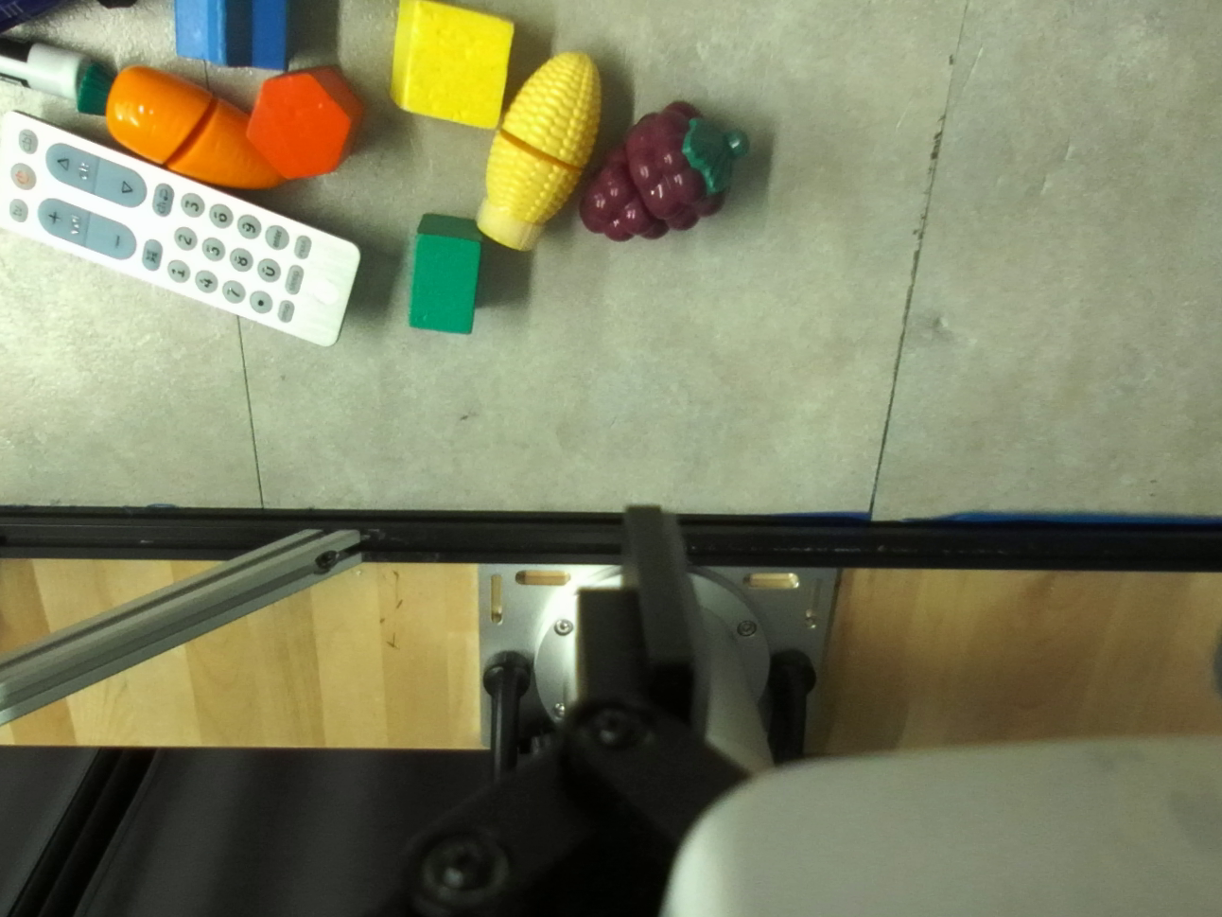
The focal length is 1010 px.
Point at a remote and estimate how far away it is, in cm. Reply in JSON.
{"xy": [98, 203], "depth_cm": 41.7}
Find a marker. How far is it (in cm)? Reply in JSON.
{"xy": [36, 65], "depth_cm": 39.6}
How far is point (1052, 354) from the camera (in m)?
0.47
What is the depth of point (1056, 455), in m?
0.49
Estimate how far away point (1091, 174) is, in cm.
43.3
